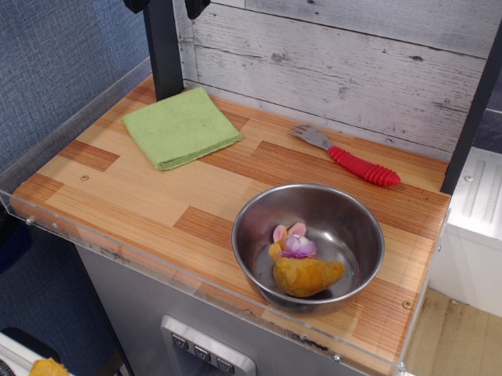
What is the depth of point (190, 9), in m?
0.387
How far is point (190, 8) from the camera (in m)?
0.387
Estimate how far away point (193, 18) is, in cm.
39.5
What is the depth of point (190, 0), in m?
0.381
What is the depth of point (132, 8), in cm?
40.8
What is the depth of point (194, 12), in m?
0.388
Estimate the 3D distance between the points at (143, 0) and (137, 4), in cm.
0.9
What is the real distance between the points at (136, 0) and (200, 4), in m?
0.058
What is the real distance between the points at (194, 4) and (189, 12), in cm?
1.0
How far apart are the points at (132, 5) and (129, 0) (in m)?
0.004
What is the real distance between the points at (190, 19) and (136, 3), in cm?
5.4
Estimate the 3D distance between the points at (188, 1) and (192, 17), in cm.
1.5
